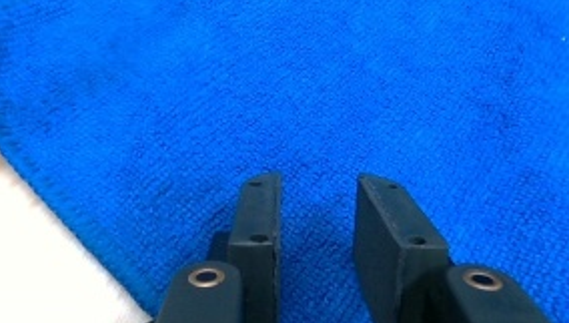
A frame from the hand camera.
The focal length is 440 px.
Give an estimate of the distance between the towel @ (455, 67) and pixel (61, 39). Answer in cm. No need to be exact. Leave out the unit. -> 14
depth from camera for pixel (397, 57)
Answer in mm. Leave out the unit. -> 171
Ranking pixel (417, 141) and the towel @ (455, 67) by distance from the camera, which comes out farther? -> towel @ (455, 67)
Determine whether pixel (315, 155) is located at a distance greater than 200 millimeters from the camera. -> No.
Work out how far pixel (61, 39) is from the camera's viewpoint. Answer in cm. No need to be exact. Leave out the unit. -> 13
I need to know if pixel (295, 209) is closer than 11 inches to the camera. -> Yes.
